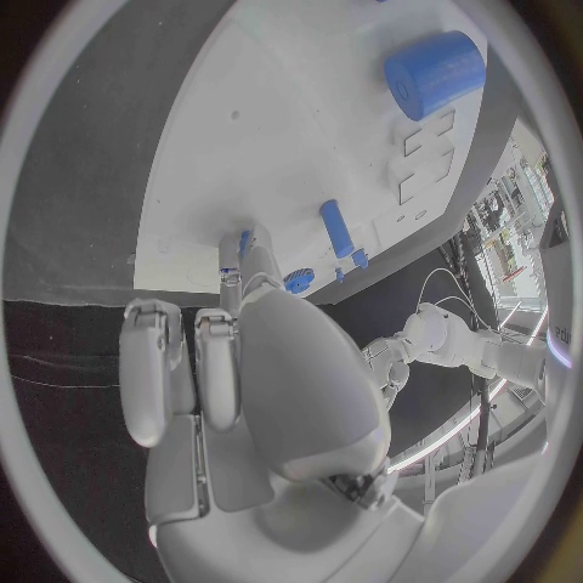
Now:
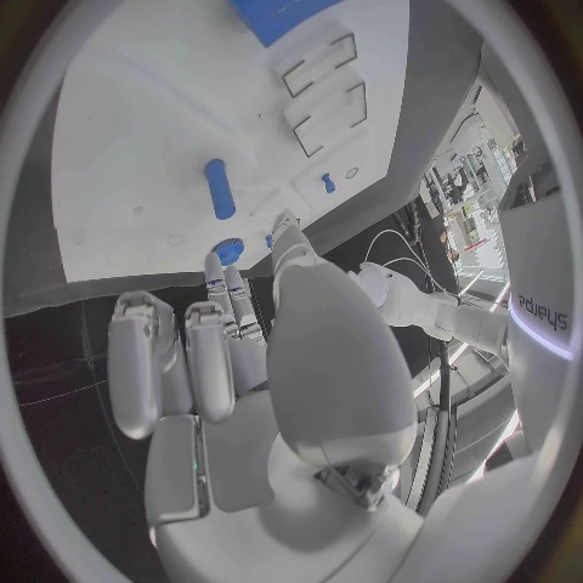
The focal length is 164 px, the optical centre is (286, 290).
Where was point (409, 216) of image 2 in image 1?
[454, 249]
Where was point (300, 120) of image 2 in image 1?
[406, 176]
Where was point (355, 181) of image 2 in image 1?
[420, 221]
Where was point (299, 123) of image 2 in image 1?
[404, 178]
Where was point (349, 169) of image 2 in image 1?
[419, 211]
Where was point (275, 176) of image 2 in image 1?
[362, 217]
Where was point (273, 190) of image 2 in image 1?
[357, 228]
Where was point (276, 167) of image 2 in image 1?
[366, 208]
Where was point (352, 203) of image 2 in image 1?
[410, 239]
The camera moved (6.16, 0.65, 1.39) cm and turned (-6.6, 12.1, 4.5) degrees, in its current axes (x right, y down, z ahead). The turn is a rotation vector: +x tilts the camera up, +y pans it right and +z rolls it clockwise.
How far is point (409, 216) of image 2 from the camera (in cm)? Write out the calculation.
Match in image 1: (454, 249)
Lens distortion: too large to triangulate
Depth by eye ~ 64.1 cm
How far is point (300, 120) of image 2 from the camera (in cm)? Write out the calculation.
Match in image 1: (406, 176)
Lens distortion: too large to triangulate
Depth by eye ~ 10.2 cm
